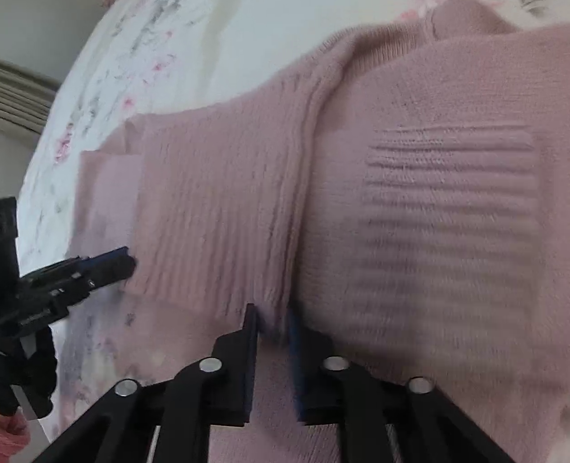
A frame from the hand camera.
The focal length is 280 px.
Is the distance from the camera to the surface at (63, 341) greater than the distance to the sweater located at (452, 226)? Answer yes or no.
Answer:
yes
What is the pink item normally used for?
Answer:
Wearing as clothing
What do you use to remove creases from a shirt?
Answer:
An iron or a steamer
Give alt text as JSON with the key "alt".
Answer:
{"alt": "Black robotic gripper over a folded pink garment on floral fabric"}
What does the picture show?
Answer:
Black gripper fingers are at a folded, dusty pink garment lying on pale fabric with a floral print.
